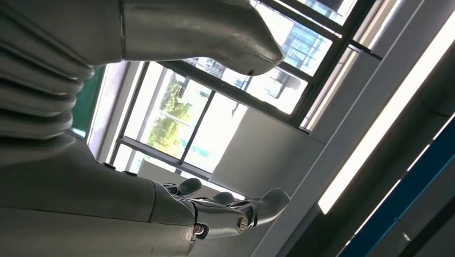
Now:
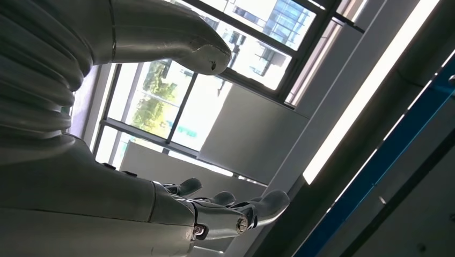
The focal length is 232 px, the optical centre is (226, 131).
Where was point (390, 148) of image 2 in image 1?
[415, 179]
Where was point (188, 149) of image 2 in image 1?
[201, 171]
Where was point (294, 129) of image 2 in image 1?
[310, 154]
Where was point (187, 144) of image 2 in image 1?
[200, 165]
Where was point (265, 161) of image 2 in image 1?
[279, 186]
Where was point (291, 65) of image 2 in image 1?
[307, 90]
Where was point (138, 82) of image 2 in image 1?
[156, 101]
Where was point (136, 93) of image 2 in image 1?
[153, 112]
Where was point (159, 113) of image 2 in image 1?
[173, 132]
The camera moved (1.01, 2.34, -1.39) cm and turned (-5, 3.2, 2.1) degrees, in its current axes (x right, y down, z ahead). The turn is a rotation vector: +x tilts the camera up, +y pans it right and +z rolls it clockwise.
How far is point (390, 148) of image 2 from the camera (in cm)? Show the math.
Same point in image 1: (415, 179)
Lens distortion: small
Corrected for the turn = (415, 179) rotated by (5, -3.2, -2.1) degrees = (393, 150)
Disparity in x = 393 - 390 = 3 px, too small to triangulate
Depth: about 156.1 cm
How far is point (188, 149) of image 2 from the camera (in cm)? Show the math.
Same point in image 1: (201, 171)
Lens distortion: small
Corrected for the turn = (201, 171) rotated by (5, -3.2, -2.1) degrees = (189, 152)
Disparity in y = 152 - 149 = 3 px, too small to triangulate
Depth: about 316.4 cm
